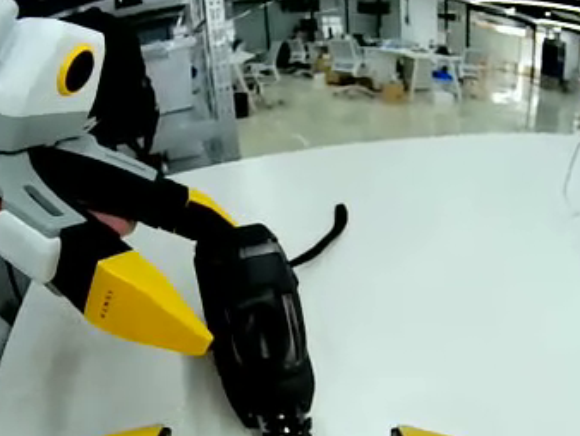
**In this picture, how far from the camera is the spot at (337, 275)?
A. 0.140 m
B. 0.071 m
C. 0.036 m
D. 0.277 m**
D

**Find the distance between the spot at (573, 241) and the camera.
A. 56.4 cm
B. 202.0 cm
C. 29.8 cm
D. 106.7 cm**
C

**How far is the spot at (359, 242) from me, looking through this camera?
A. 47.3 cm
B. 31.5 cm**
B

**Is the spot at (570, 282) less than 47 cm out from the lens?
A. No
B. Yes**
B

